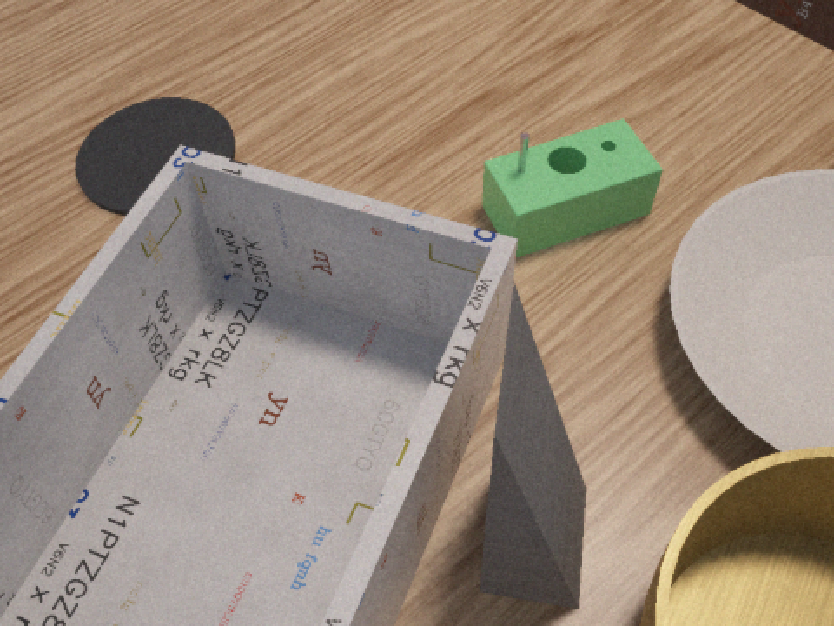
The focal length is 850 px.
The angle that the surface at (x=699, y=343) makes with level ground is 35°.
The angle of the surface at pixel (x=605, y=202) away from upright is 0°.
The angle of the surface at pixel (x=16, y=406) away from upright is 1°.
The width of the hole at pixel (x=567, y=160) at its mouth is 1.9 cm.
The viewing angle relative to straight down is 35°.
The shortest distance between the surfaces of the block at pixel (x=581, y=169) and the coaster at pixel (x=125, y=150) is 14.2 cm.
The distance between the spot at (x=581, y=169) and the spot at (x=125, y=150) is 25.3 cm.
